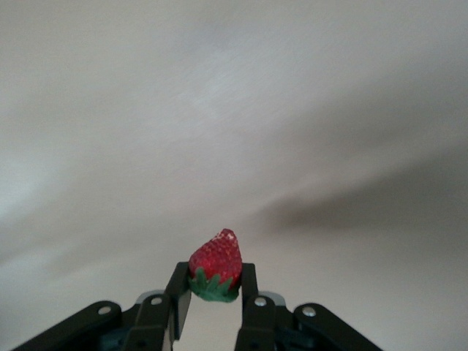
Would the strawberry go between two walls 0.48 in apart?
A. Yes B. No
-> B.
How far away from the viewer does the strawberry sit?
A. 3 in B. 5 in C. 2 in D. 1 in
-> B.
